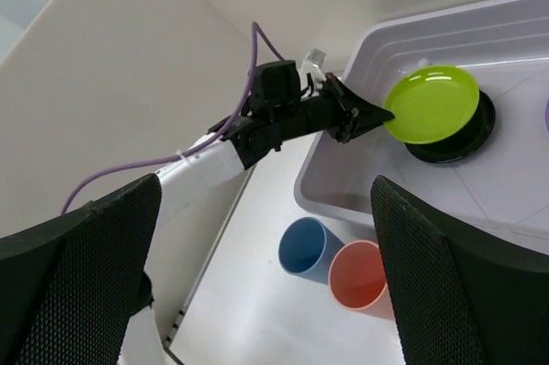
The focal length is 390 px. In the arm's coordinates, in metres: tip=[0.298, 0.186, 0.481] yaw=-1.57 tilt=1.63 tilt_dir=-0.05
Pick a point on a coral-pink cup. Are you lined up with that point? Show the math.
Coral-pink cup: pixel (358, 285)
Where the gripper would land if lowered vertically: below the image
Offset right in the image ≈ -0.173 m
Offset up in the image ≈ 0.134 m
Image right, in the arm's axes = (cos(yaw), sin(yaw)) = (cos(-1.57), sin(-1.57)) = (0.001, -1.000)
Image up, in the arm's axes = (-sin(yaw), cos(yaw)) = (1.000, 0.001)
Move = offset right × image right + offset up × image up = -0.173 × (0.001, -1.000) + 0.134 × (1.000, 0.001) = (0.134, 0.173) m
Target = tip + move = (0.298, 0.186) + (0.134, 0.173) = (0.432, 0.359) m
Length of the move = √(0.134² + 0.173²) = 0.219 m
Lined up (within 0.02 m)? 0.219 ≥ 0.02, so no
